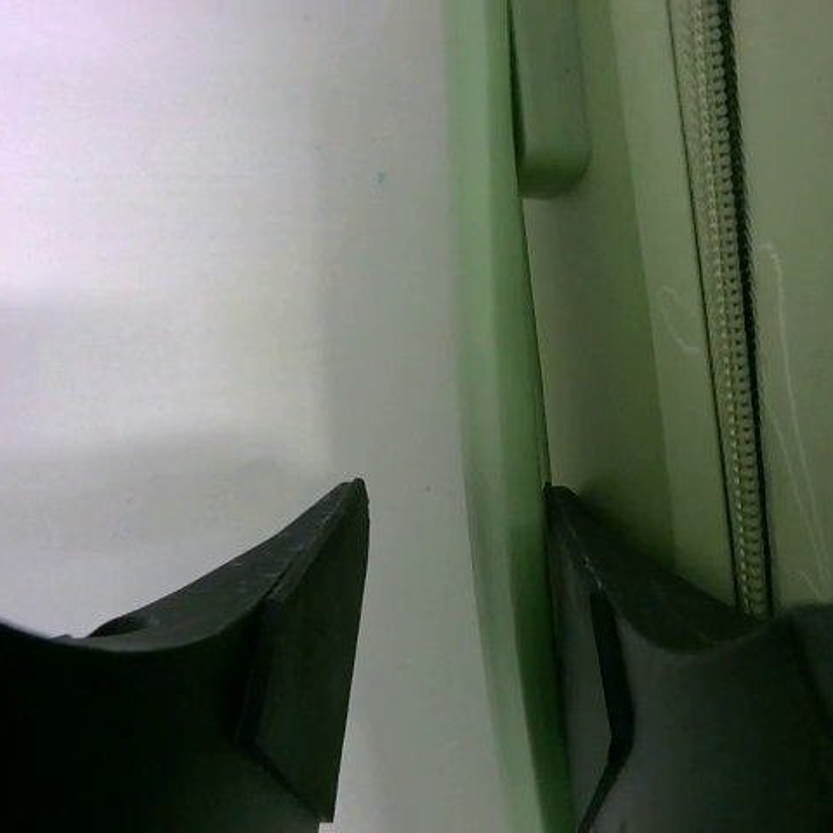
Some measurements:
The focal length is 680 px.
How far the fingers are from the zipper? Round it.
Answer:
10 cm.
